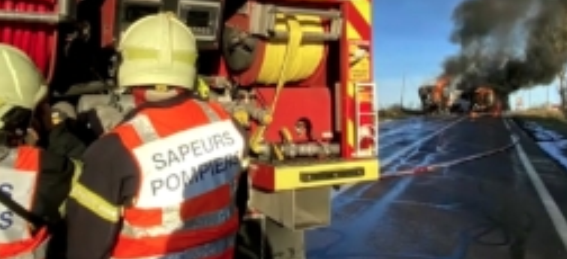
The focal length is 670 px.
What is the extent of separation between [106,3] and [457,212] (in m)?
5.52

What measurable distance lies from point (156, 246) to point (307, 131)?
6.71ft

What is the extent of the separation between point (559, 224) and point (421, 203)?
69.9 inches

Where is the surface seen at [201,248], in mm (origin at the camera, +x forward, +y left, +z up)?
(2213, 263, -388)

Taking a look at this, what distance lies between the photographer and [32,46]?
3.23 metres

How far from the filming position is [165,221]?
6.89ft

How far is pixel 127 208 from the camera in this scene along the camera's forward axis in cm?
205

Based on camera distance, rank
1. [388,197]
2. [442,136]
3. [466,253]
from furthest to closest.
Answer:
[442,136] → [388,197] → [466,253]

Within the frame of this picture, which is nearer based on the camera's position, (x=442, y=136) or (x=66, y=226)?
(x=66, y=226)

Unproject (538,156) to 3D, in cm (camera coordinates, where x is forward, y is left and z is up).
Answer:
(1587, -617, -65)

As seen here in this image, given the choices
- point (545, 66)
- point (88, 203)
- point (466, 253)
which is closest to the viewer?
point (88, 203)

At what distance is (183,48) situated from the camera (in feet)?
7.41

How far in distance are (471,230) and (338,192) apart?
2714mm

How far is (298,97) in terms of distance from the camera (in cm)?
407

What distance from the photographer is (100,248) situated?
201 centimetres

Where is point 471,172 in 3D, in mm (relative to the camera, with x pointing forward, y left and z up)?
(11884, -3383, -768)

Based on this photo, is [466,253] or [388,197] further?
[388,197]

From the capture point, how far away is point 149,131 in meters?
2.07

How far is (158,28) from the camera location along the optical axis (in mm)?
2263

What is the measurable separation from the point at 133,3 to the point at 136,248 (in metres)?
1.55

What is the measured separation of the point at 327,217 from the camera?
3.82m

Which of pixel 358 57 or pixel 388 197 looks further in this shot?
pixel 388 197

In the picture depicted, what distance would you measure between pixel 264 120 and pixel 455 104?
50898 millimetres
